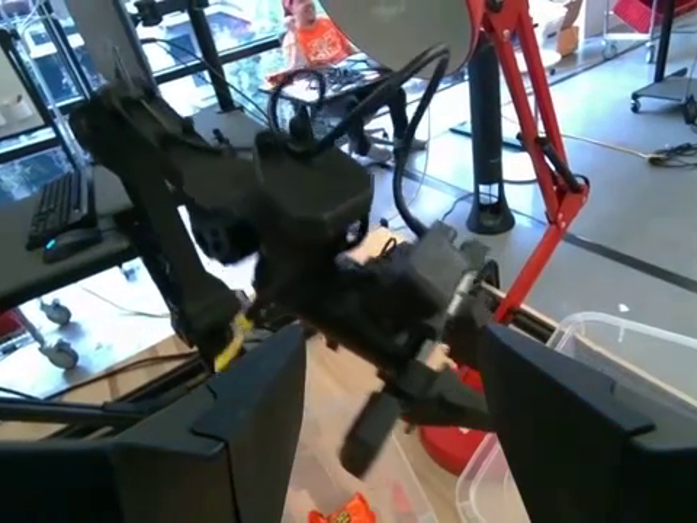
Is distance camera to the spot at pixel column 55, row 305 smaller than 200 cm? no
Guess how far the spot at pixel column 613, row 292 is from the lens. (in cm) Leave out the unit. 195.2
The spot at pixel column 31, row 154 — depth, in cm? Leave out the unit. 275.4
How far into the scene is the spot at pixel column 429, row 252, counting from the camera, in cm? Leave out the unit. 27.1
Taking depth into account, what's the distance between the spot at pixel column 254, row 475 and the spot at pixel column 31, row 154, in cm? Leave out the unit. 332.5
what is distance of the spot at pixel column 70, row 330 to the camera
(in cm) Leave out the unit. 243.3
